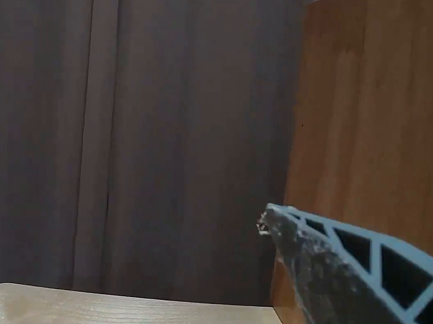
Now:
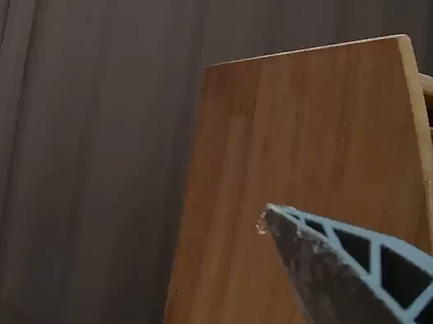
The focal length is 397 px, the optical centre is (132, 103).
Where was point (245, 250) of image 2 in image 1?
[357, 197]
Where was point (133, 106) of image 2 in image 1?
[230, 57]
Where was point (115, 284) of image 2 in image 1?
[222, 239]
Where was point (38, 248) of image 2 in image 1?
[145, 205]
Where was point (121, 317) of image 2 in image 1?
[230, 271]
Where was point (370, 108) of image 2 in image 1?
out of view
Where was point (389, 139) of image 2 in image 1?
out of view
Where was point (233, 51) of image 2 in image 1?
out of view
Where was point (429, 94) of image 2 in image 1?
out of view
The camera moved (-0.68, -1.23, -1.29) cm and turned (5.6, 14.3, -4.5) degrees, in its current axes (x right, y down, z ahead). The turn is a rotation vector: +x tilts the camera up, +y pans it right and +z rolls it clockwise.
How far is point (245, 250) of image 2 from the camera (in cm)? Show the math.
In image 1: (357, 197)
Lens distortion: too large to triangulate
Depth ≈ 37.6 cm
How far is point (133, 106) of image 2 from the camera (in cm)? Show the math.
In image 1: (230, 57)
Lens distortion: small
Corrected for the turn = (230, 57) rotated by (-5.6, -14.3, 4.5) degrees = (130, 101)
Parallax in y = 101 − 106 = -5 px, too small to triangulate
Depth ≈ 108.9 cm
